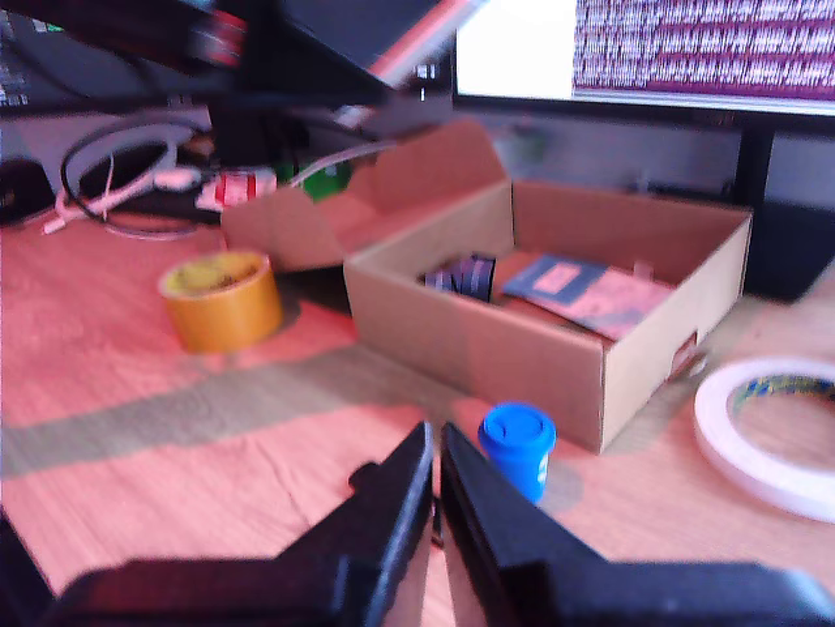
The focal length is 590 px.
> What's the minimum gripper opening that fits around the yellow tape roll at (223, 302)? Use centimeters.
8.0
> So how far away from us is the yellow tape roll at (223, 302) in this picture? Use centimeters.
44.1
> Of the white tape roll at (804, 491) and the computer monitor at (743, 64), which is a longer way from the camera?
computer monitor
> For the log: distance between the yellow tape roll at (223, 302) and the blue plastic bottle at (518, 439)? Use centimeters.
26.1
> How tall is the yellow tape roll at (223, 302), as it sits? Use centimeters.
5.1
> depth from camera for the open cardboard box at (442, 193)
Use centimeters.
59.5
